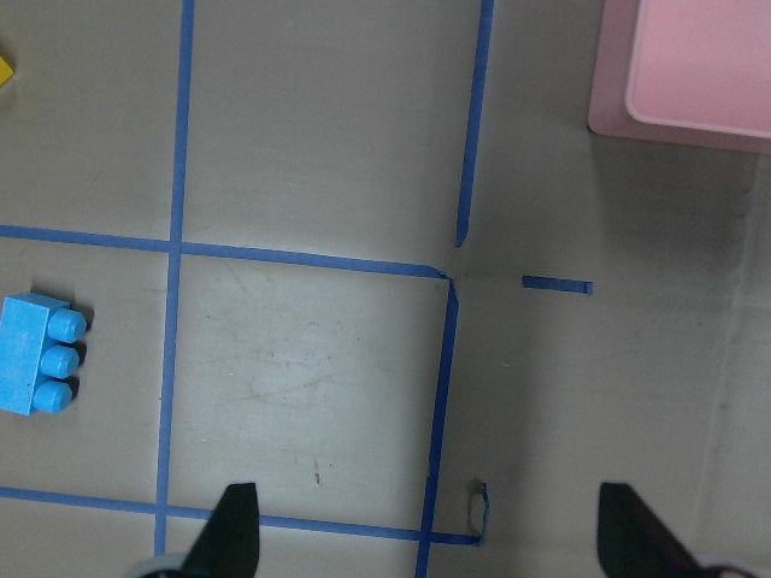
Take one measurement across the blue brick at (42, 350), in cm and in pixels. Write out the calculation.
Actual size ~ 9.4 cm
Edges: (42, 296), (42, 410)
Size in pixels = 410 - 296 = 114 px
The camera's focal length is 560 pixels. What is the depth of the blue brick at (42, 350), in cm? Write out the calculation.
Depth = focal length * actual size / size in pixels = 560 * 9.4 / 114 = 46.2 cm
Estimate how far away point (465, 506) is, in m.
0.499
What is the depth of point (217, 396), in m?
0.489
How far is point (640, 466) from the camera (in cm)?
49.2
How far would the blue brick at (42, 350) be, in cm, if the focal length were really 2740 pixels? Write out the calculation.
Depth = focal length * actual size / size in pixels = 2740 * 9.4 / 114 = 225.9 cm
